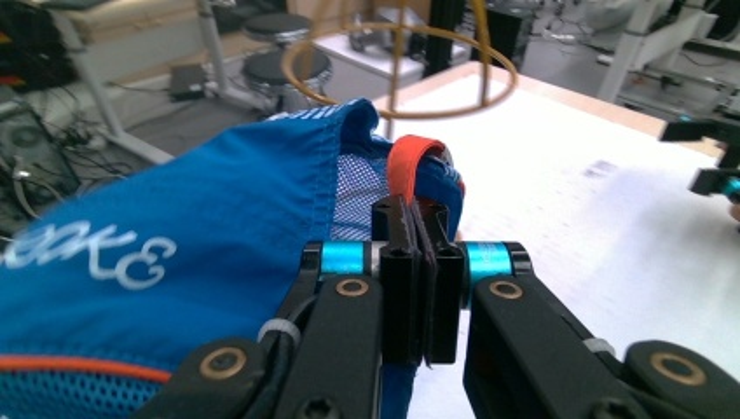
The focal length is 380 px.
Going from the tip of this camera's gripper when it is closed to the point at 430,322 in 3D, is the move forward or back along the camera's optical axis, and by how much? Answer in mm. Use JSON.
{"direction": "back", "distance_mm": 30}

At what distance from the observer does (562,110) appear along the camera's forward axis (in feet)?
1.958

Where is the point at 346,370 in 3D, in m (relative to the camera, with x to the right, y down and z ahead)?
(-0.003, 0.022, 0.052)

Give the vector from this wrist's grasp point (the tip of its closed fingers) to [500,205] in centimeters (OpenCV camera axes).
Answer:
(13.6, -1.2, 31.1)

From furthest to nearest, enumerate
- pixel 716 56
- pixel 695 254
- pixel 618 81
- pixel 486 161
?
pixel 716 56, pixel 618 81, pixel 486 161, pixel 695 254

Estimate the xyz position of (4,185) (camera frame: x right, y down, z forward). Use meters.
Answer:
(-1.115, -0.072, 1.147)

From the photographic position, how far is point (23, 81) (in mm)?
2079

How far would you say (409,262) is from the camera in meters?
0.079

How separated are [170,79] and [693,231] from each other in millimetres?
2431

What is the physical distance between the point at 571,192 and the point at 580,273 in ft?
0.414

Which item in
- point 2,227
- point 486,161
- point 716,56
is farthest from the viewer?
point 716,56

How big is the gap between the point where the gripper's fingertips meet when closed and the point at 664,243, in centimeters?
39.2

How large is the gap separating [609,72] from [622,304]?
1.970 m

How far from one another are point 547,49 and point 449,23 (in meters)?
1.430

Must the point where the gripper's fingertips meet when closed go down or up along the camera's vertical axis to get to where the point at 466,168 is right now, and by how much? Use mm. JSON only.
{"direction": "up", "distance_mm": 59}

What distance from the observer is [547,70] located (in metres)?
2.448

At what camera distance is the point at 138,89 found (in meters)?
2.151

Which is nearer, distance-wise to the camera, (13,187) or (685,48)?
(13,187)

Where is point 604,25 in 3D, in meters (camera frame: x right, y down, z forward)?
(1.783, -1.401, 2.856)

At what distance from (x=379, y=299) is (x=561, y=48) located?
3268mm

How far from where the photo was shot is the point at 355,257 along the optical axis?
8.5 cm

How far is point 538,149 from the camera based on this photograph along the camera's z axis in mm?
512

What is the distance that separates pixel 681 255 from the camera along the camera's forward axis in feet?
1.201

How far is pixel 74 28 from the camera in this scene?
4.420 ft

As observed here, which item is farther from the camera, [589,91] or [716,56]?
[716,56]

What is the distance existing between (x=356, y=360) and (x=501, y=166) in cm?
46.5
